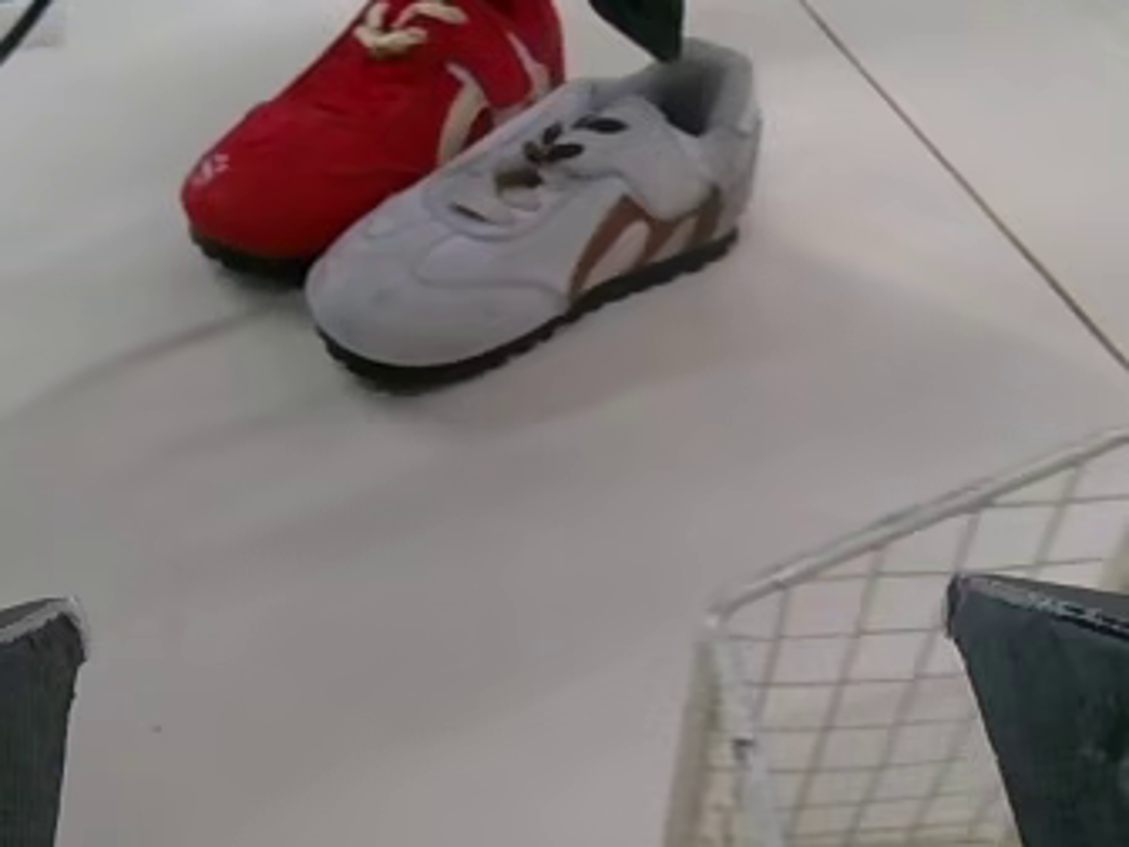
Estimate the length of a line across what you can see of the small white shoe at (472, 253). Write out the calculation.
True span ≈ 15.6 cm
Endpoints: (319, 328), (757, 116)
Span in the image = √((757 - 319)² + (328 - 116)²) = 487 px
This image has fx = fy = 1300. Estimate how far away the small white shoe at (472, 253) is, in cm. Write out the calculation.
Depth = focal length × true span / span in the image = 1300 × 15.6 / 487 = 41.6 cm
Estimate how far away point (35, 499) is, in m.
0.38
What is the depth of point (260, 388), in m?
0.41
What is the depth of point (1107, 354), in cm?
40.1
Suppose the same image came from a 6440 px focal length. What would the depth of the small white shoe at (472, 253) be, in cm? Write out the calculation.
Depth = focal length × true span / span in the image = 6440 × 15.6 / 487 = 206.3 cm
